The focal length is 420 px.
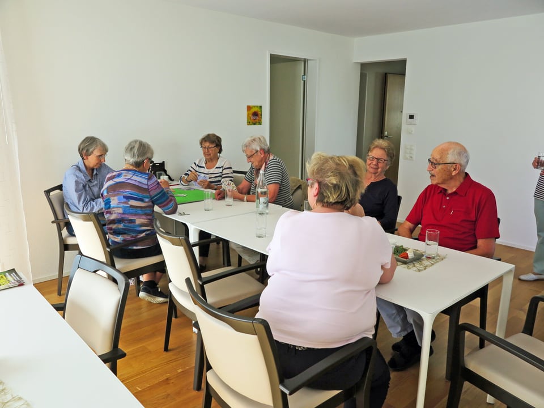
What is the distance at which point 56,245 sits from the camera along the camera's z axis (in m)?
3.75

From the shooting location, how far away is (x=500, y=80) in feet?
15.4

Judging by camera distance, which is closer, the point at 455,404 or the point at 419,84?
the point at 455,404

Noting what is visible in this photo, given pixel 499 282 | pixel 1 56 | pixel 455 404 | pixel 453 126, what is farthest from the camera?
pixel 453 126

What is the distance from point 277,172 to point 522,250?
3.13 metres

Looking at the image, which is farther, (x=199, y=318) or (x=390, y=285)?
(x=390, y=285)

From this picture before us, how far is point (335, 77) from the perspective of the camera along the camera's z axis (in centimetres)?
584

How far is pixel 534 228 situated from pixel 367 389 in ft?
13.2

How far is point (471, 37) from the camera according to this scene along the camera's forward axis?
4.82 meters

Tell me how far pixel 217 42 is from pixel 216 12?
30 centimetres

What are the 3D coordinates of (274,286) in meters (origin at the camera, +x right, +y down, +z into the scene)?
(0.01, 0.30, 1.55)

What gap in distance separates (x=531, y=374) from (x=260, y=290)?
1.32 meters

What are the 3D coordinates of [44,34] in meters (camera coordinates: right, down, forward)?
(-1.85, -1.38, 3.43)

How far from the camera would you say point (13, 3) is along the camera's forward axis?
3.25 meters

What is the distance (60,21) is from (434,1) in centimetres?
332

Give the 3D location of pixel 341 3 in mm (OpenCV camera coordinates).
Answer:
(668, -1928, 4047)

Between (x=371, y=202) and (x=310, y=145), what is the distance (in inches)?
115

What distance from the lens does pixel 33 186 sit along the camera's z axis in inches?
140

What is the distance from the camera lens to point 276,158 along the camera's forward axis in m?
3.53

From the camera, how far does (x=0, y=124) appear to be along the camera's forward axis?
3.17 meters

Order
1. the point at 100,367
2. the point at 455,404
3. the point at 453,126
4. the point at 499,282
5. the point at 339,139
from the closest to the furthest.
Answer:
the point at 100,367, the point at 455,404, the point at 499,282, the point at 453,126, the point at 339,139

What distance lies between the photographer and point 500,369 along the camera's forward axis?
164 cm
